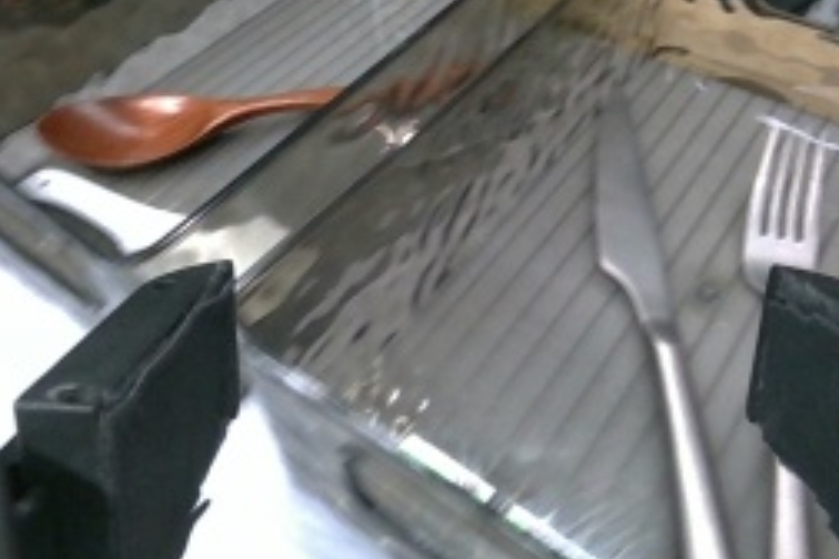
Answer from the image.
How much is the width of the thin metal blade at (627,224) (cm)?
2.1cm.
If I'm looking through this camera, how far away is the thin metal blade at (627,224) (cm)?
25.6cm.
